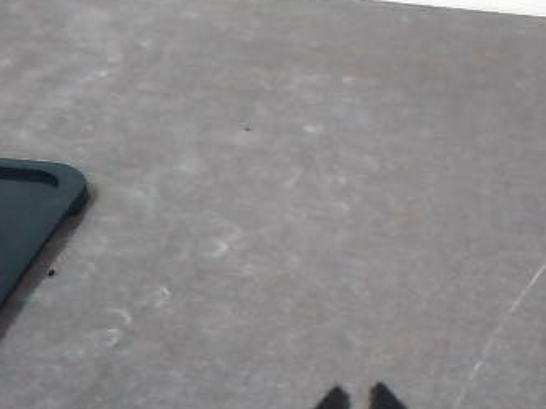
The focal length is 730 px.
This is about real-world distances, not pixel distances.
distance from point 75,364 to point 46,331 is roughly 2.4 cm
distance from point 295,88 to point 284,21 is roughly 14.0 cm
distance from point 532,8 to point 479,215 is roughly 37.7 cm
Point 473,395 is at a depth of 28.1 cm.
